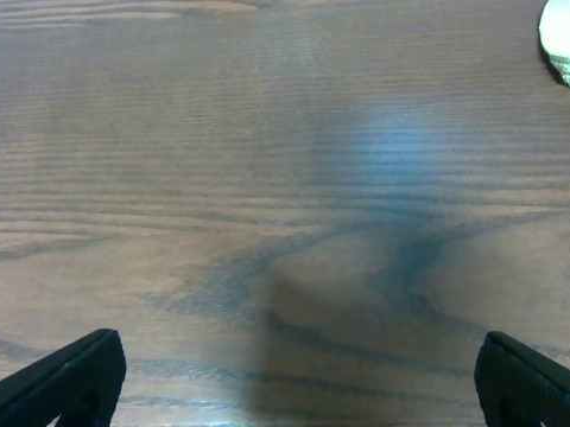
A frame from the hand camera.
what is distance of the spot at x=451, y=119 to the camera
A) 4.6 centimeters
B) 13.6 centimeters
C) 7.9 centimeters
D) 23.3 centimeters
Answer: D
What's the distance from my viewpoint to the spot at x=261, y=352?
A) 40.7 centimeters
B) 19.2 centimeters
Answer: B
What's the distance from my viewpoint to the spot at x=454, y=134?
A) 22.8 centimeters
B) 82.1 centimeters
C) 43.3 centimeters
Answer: A
